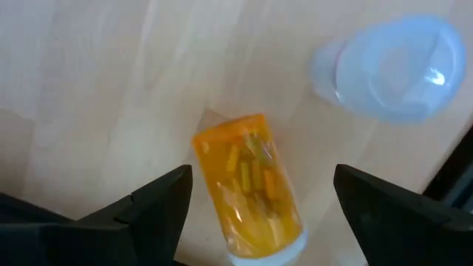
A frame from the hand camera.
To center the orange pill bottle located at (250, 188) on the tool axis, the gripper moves 5 mm left and 4 mm down.
